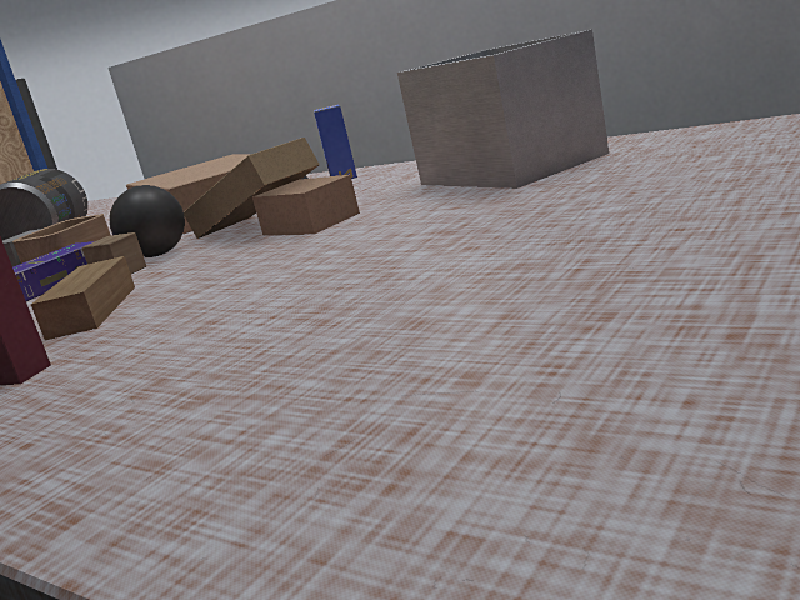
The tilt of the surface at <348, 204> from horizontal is 90°.
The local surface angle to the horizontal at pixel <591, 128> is 90°.
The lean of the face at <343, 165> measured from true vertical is 0°.
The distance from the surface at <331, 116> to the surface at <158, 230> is 239mm.
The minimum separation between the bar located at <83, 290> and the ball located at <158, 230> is 67mm.
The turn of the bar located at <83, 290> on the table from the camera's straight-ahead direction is 1°.
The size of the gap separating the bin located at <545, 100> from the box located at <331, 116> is 134mm.
